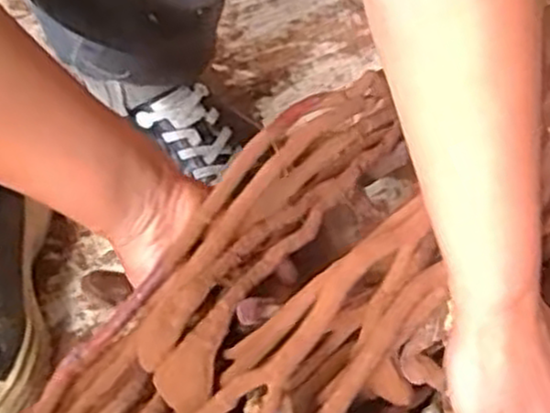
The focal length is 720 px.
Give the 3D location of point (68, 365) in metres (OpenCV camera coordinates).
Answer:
(-0.111, 0.093, 0.458)

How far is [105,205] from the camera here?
0.42 metres

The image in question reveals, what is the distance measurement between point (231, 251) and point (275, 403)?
115mm

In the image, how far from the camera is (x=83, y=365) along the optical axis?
0.46m

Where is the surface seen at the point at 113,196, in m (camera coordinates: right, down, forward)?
(-0.077, -0.003, 0.416)

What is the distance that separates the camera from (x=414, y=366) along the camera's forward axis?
1.254 feet

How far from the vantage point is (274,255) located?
454mm

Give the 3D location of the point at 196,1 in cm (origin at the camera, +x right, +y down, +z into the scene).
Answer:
(-4.2, -12.9, 50.9)

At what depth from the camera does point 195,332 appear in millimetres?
427

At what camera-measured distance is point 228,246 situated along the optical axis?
0.44 meters

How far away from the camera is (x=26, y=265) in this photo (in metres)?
0.60

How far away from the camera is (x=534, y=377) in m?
0.33

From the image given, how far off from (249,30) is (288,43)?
0.04 meters

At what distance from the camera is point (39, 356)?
55.3 centimetres

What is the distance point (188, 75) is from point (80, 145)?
0.628 feet
